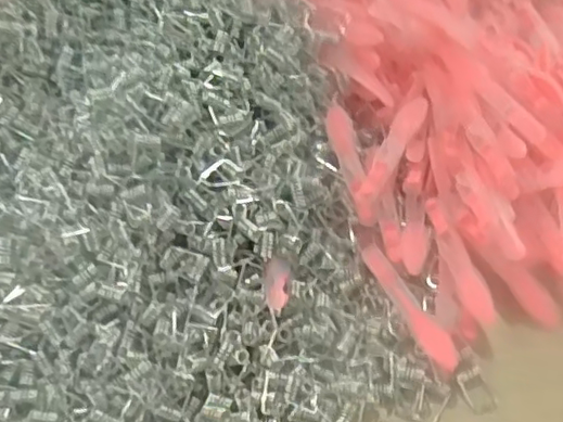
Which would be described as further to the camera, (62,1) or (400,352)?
(62,1)

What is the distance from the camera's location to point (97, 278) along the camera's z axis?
0.355 m

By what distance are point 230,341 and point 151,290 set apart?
1.92 inches

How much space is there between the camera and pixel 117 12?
0.442m

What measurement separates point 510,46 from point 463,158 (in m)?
0.093

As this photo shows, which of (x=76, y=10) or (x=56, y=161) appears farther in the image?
(x=76, y=10)

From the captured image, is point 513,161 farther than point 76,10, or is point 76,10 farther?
point 76,10

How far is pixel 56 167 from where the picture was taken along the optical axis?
0.388m

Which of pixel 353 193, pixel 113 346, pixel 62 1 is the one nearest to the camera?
pixel 113 346

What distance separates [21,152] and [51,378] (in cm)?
13.1

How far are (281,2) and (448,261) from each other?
20.6cm

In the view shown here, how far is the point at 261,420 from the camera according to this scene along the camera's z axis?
0.326m

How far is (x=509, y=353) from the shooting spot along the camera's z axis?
0.334 meters

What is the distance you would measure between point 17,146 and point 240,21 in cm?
15.1

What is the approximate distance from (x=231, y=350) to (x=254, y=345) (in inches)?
0.51

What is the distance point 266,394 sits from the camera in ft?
1.078

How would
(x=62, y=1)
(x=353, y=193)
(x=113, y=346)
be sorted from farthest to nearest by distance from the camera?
1. (x=62, y=1)
2. (x=353, y=193)
3. (x=113, y=346)

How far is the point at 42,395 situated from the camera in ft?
1.116

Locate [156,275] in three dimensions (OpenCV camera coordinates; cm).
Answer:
(-6.5, 3.4, 35.8)

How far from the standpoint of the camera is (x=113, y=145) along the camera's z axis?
381mm

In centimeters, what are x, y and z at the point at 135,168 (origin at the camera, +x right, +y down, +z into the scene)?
(-7.9, -2.2, 38.0)

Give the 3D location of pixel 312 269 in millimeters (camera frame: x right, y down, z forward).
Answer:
(18, 33, 377)

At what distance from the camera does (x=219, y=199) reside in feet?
1.211
